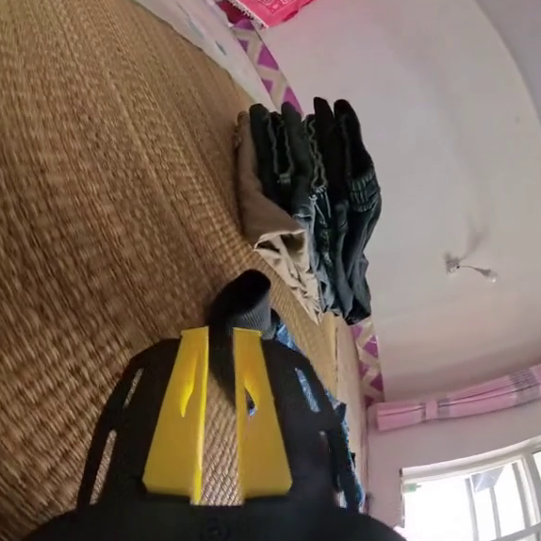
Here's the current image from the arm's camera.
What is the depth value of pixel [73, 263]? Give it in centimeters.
12 cm from the camera.
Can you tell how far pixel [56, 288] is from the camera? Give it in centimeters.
It's 10 cm away.
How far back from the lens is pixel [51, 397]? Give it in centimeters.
8 cm from the camera.
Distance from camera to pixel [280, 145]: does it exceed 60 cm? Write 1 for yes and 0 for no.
0
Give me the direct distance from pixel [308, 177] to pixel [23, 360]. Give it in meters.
Roughly 0.37 m in a straight line.
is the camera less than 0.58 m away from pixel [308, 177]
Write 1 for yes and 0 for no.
1
